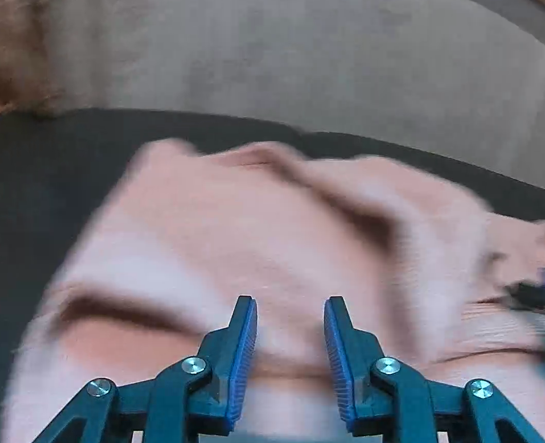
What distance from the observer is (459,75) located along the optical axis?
386 mm

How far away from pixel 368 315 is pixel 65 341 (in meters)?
0.15

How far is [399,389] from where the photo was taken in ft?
0.21

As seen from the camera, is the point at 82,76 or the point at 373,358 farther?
the point at 82,76

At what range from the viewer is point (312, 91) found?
0.43 meters

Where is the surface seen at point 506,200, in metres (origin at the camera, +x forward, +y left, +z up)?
(0.370, -0.341, 0.029)

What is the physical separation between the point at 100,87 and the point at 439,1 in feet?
1.72

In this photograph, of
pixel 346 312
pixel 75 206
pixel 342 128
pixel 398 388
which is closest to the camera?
pixel 398 388

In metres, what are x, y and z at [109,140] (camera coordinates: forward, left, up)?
(0.350, 0.205, 0.100)

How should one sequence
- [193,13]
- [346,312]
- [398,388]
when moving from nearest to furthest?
[398,388], [346,312], [193,13]

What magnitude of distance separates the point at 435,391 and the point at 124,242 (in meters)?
0.16

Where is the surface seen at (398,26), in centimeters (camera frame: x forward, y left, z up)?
(35.8, -17.4, 27.6)

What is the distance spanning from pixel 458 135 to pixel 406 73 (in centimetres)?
14.3

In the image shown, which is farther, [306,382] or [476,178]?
[476,178]

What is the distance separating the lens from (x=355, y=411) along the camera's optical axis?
6.5 cm

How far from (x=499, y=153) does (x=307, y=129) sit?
355 millimetres

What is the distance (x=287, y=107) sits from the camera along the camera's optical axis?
45.2 centimetres

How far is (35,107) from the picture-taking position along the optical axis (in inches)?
14.89

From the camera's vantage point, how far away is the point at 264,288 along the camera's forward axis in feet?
0.50

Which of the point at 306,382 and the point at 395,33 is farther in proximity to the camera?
the point at 395,33

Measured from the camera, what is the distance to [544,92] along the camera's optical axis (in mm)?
357

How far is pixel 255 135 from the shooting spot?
393mm

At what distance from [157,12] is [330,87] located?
0.914 feet
